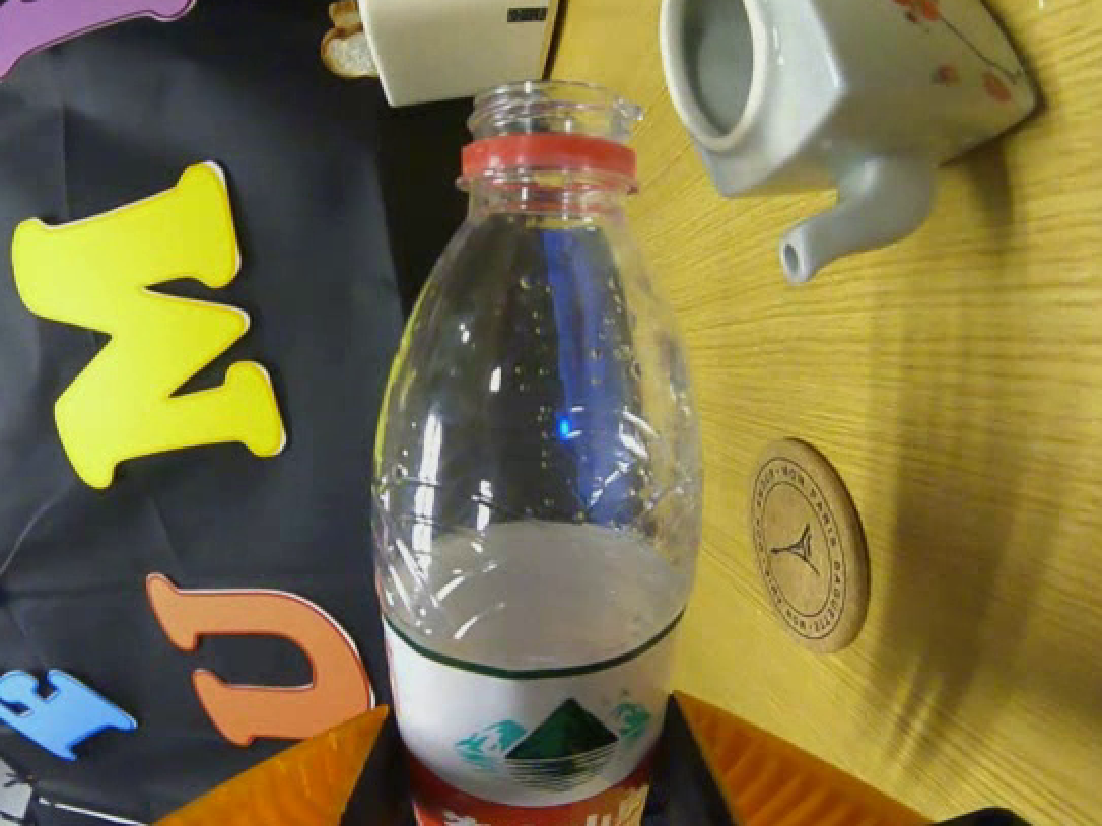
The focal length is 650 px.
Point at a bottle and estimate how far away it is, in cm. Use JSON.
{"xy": [534, 506], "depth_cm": 9.2}
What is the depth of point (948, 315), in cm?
13.5
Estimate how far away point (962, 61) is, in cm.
6.5
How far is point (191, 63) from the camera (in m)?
0.458
